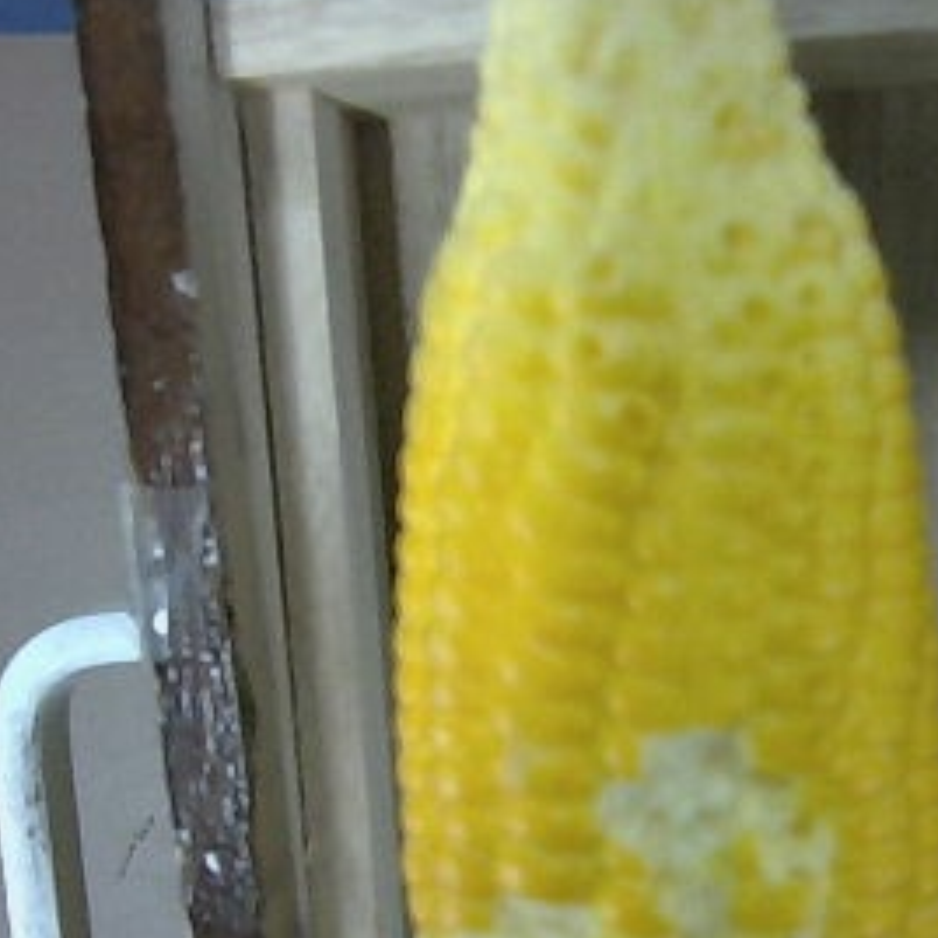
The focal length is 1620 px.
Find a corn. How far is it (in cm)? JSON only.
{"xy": [673, 782], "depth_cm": 11.7}
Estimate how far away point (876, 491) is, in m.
0.118
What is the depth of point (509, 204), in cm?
11.6
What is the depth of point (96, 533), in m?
0.377
